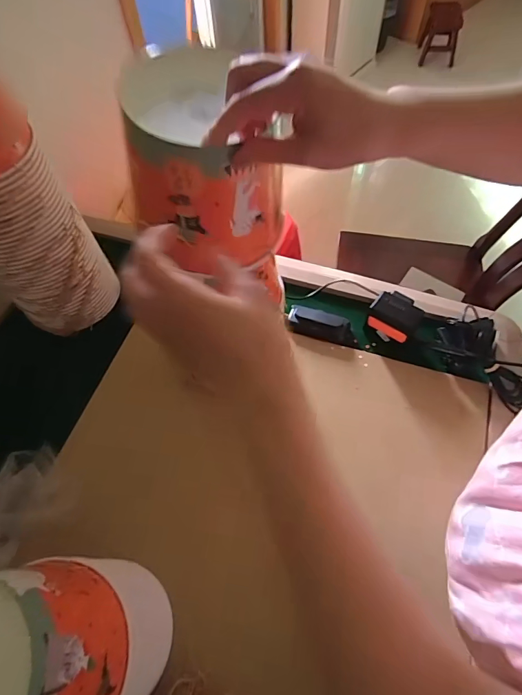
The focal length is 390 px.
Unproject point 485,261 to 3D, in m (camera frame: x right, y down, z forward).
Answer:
(0.663, -0.256, 1.165)

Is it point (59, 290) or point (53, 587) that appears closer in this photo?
point (53, 587)

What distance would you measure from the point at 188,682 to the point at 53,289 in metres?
0.56

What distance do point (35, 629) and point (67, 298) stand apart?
19.69 inches

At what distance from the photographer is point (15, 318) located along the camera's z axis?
791mm

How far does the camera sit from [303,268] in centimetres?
74.0

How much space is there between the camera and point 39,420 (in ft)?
2.57

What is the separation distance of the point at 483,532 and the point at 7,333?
2.767ft

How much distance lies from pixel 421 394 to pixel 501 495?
29.9 cm

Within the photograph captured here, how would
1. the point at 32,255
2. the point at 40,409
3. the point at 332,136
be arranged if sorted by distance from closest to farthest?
1. the point at 332,136
2. the point at 32,255
3. the point at 40,409

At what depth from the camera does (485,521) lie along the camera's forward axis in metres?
0.34

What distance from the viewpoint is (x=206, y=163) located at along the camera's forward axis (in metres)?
0.29

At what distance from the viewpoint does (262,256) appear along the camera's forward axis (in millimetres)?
400

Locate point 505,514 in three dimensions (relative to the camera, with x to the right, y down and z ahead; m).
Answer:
(0.207, 0.142, 0.334)

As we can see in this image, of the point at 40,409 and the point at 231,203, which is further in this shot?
the point at 40,409

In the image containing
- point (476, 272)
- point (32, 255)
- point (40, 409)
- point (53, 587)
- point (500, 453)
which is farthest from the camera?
point (476, 272)

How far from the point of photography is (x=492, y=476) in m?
0.35

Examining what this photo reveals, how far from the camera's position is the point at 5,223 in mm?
503

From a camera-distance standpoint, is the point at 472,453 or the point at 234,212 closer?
the point at 234,212

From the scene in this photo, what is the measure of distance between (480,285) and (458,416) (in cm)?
68.2

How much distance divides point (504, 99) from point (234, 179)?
0.678 ft

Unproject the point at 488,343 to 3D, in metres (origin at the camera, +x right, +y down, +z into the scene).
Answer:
(0.360, -0.006, 0.624)

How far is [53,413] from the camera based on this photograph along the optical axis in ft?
2.62
